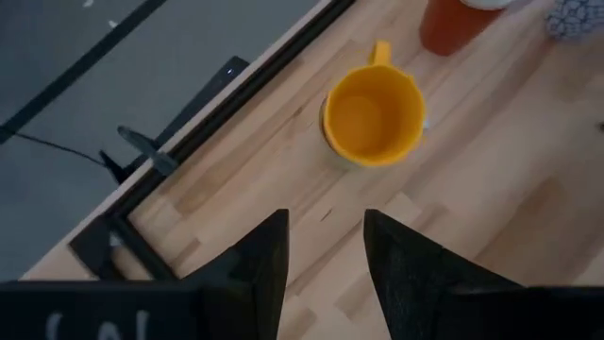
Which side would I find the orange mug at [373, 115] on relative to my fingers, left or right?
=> right
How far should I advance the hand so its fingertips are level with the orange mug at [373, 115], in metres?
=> approx. 0.238 metres
